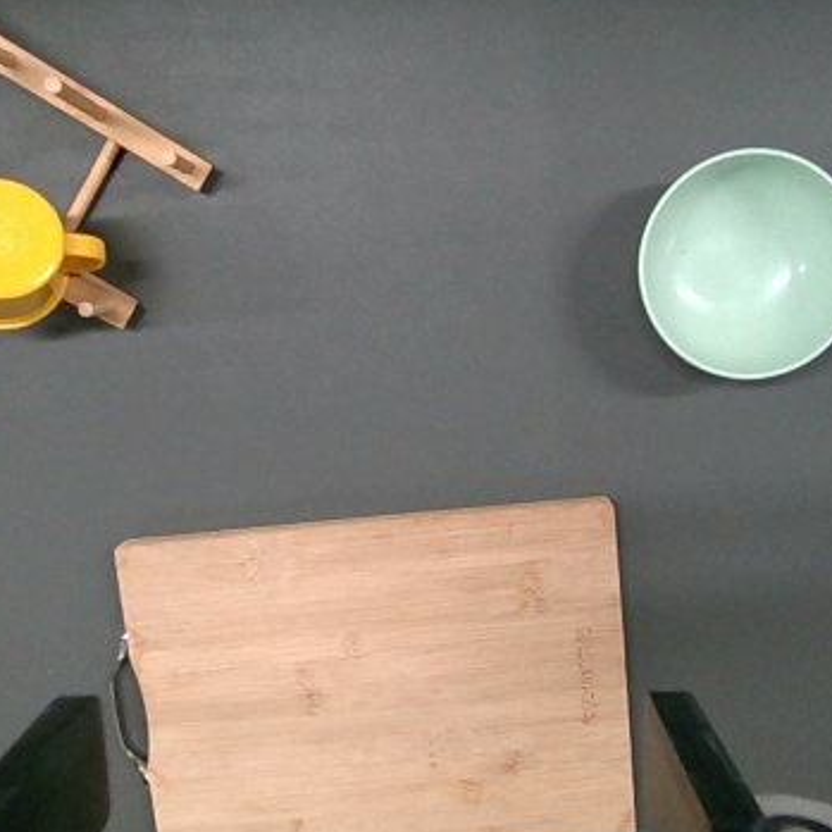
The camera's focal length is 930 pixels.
I need to move sideways to line up with the yellow cup, and the move is 223 mm to the left.
Measured in the wrist cam image, the yellow cup's vertical distance from the end effector's aim line is 109 mm up.
Along where the gripper points, the separation between its tips and the yellow cup is 340 mm.
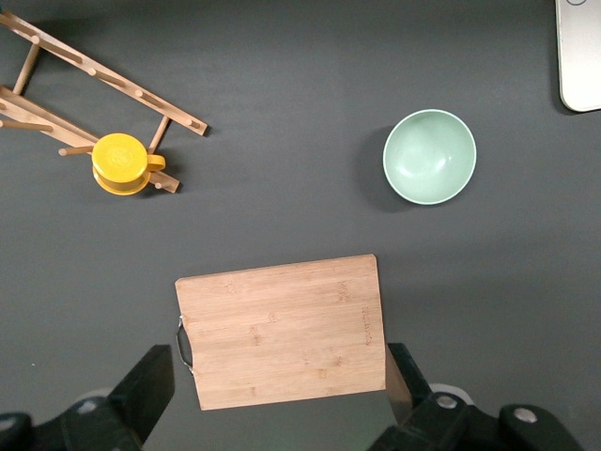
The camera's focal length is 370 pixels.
I need to move sideways to line up with the yellow cup, and the move is 227 mm to the left.
Measured in the wrist cam image, the yellow cup's vertical distance from the end effector's aim line is 123 mm up.
Along where the gripper points, the separation between its tips and the yellow cup is 321 mm.
